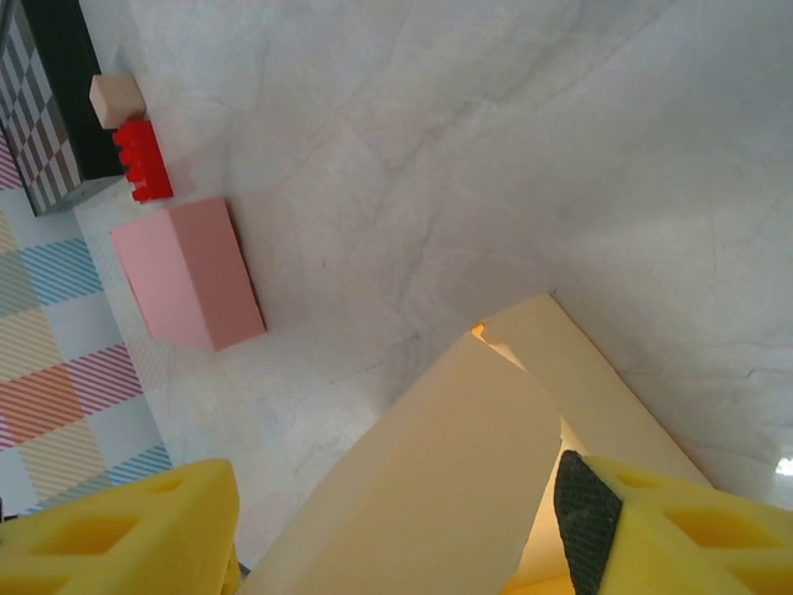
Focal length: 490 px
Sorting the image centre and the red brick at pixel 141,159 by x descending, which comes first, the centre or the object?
the centre
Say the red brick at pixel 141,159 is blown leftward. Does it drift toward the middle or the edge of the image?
the edge
